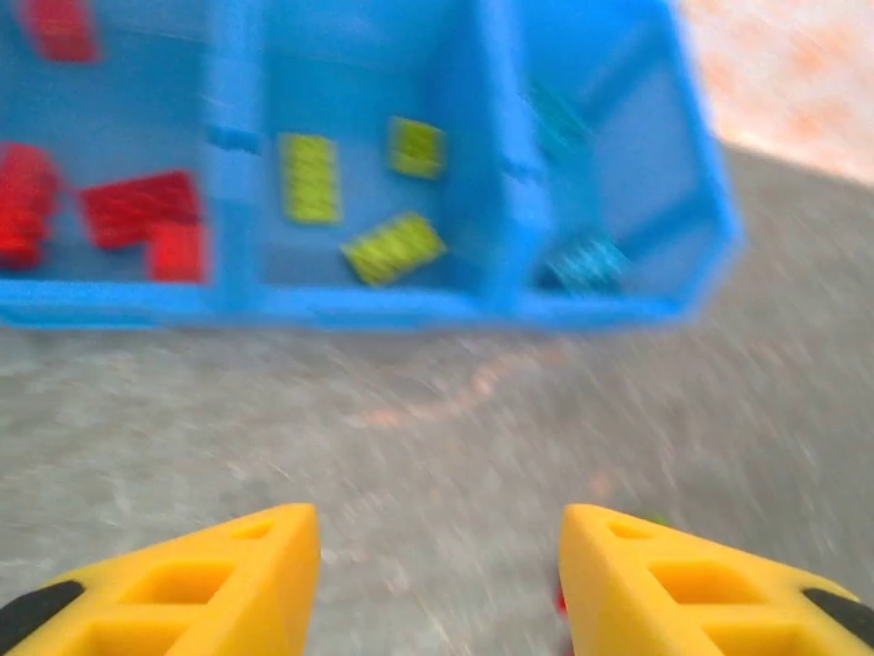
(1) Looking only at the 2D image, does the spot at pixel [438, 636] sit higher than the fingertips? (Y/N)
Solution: N.
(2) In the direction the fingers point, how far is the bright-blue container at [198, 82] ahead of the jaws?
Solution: I'd say 34.2 cm.
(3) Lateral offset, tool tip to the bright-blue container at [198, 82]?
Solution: From here, 17.0 cm to the left.
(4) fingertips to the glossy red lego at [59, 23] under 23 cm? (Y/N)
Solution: N.
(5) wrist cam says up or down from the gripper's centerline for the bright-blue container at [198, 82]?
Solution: Go up.
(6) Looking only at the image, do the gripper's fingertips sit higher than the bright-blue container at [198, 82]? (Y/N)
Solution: N.
